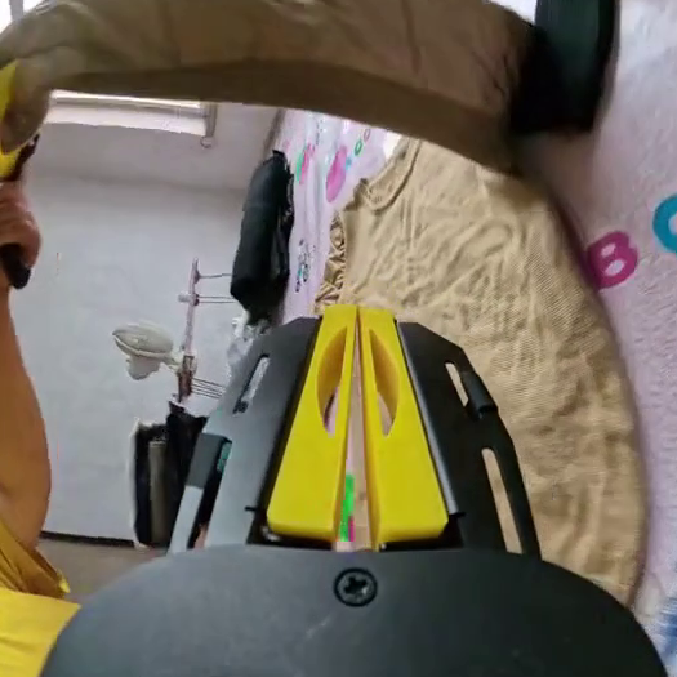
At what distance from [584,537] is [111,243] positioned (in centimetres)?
329.5

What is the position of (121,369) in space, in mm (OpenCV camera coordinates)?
(-1599, 250, 2401)

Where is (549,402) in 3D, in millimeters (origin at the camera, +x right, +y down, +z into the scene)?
(210, 67, 322)

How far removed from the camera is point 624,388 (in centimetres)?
25.2

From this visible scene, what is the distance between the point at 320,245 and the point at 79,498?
96.85 inches

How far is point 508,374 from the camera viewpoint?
380 mm

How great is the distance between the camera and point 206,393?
2.193 m

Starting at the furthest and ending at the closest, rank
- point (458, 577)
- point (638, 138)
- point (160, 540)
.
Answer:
point (160, 540) → point (638, 138) → point (458, 577)

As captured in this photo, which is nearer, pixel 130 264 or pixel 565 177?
pixel 565 177

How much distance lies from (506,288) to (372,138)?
0.604m

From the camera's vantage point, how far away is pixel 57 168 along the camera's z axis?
242.8 cm

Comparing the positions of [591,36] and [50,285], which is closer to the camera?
[591,36]

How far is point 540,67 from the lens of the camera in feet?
1.014

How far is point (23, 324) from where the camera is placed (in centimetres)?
215.5

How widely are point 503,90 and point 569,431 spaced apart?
0.367 m

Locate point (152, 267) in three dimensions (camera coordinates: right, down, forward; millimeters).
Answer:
(-1522, -557, 2691)

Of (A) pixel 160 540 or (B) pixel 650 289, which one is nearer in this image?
(B) pixel 650 289

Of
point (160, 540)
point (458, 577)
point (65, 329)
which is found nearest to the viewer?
point (458, 577)

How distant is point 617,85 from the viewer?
0.782 ft

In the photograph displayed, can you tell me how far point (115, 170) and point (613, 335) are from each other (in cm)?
356.7

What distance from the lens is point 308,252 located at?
1259 millimetres

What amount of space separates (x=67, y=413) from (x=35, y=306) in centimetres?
87.6

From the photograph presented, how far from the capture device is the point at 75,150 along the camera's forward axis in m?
2.320
